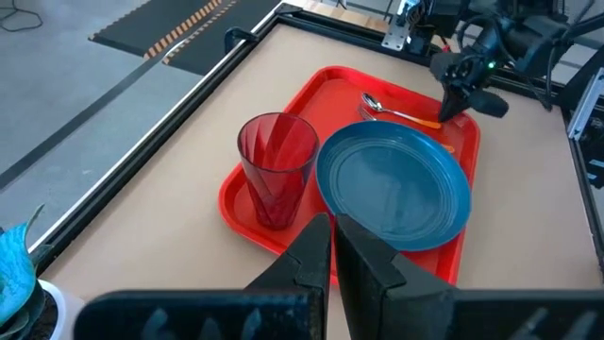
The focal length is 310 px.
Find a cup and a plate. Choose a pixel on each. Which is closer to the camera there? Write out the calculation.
Cup: pixel (277, 140), depth ≈ 39.0 cm
Plate: pixel (393, 180), depth ≈ 51.7 cm
Comparison: 39.0 < 51.7
Closer to the camera: cup
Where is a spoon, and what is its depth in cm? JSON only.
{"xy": [374, 104], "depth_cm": 64.2}
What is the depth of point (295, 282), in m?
0.060
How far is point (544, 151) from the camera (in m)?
0.623
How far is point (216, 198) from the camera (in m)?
0.476
